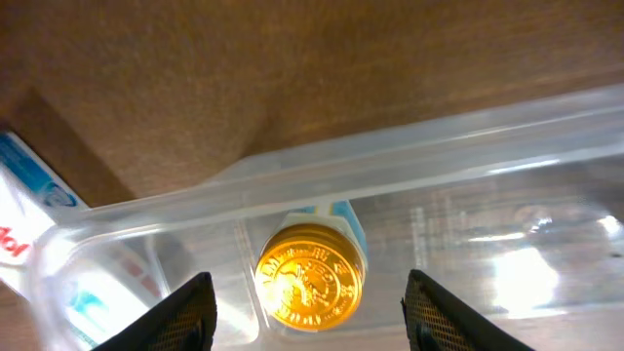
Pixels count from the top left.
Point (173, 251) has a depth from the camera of 179 millimeters.
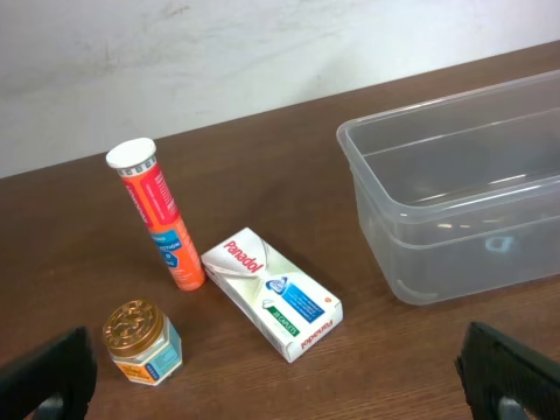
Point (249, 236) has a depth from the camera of 335 millimeters.
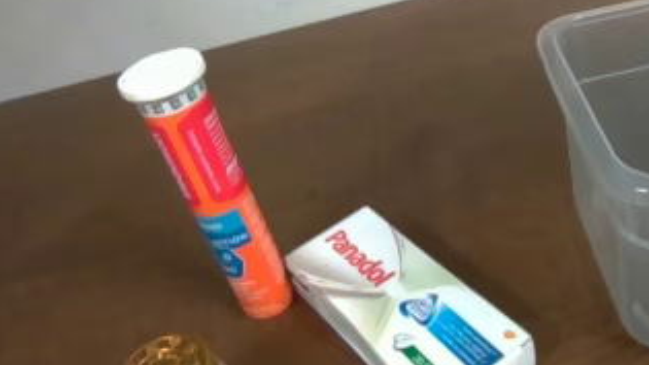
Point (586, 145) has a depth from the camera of 227 millimeters.
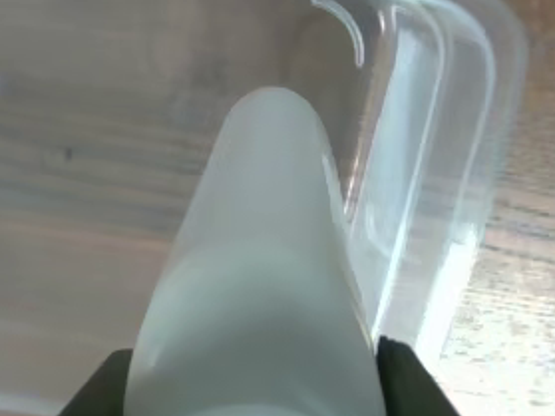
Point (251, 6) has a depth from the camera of 234 millimeters.
